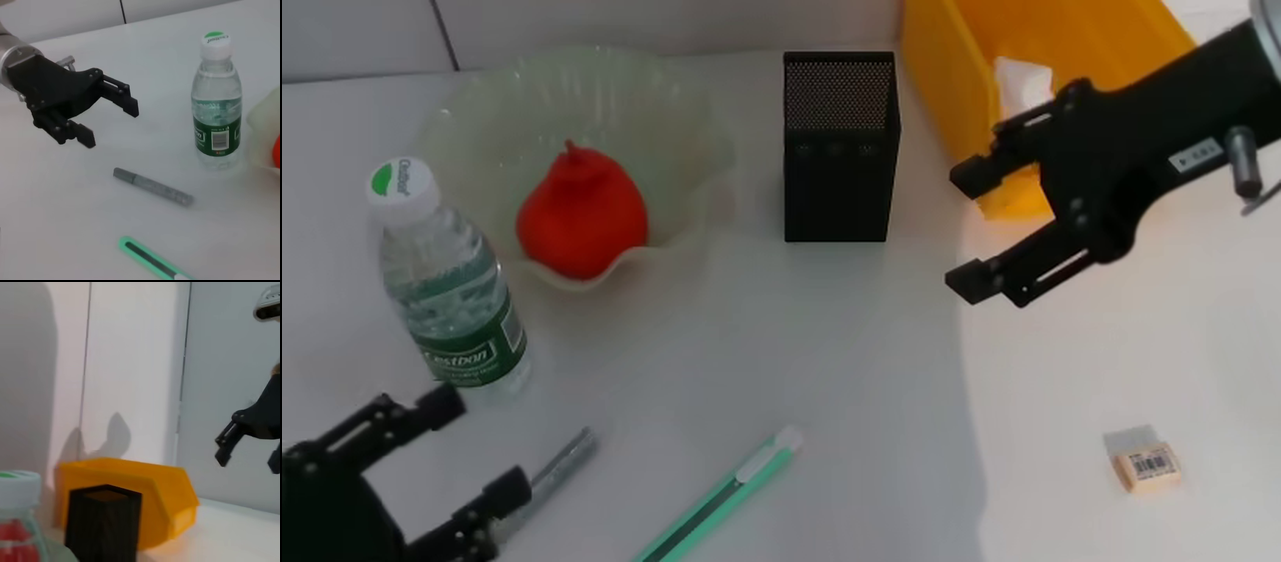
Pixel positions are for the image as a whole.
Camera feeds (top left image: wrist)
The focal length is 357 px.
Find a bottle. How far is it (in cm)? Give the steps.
Location: (217, 107)
Edges: (191, 99), (241, 99)
Size in pixels = 241 - 191 = 50 px
Actual size: about 5.8 cm
Distance = focal length * actual size / size in pixels = 357 * 5.8 / 50 = 41.4 cm
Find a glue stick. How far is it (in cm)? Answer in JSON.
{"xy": [152, 187], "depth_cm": 45.1}
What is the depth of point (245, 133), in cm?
52.5
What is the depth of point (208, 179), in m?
0.47
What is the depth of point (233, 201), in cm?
44.2
